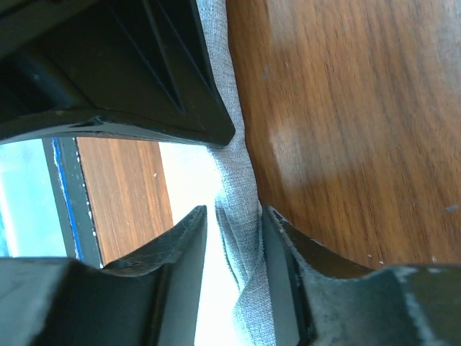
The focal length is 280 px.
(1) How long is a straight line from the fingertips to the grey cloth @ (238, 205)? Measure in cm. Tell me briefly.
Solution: Approximately 0.5 cm.
